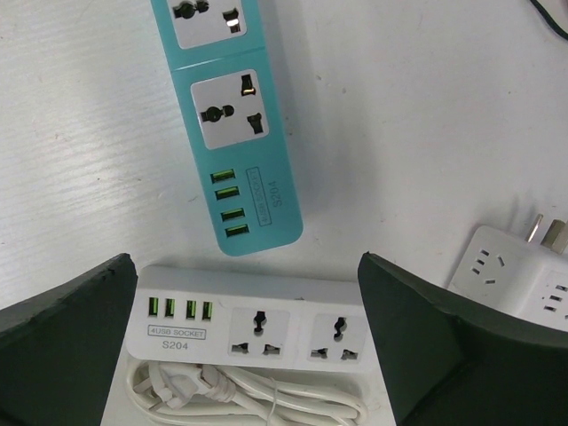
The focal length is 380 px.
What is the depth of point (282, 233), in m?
0.211
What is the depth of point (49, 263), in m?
0.240
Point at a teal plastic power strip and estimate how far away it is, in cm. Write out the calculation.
Pixel: (210, 28)
Edges: (188, 130), (279, 107)
Span in pixels = sqrt((279 - 188)^2 + (130 - 107)^2) = 94 px
Physical span ≈ 4.8 cm
Distance = focal length * physical span / span in pixels = 380 * 4.8 / 94 = 19.4 cm
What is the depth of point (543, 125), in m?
0.232
